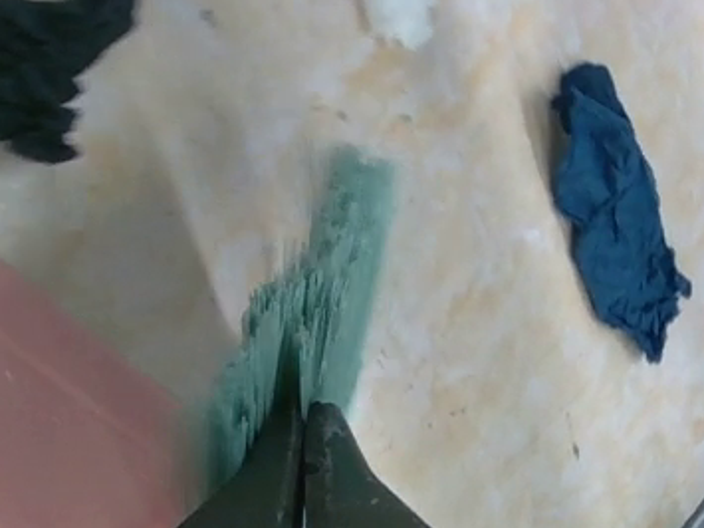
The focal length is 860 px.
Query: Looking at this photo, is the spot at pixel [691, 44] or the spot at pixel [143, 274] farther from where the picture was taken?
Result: the spot at pixel [691, 44]
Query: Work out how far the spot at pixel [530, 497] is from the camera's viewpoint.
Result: 35.1 centimeters
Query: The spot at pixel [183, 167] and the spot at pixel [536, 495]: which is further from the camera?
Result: the spot at pixel [536, 495]
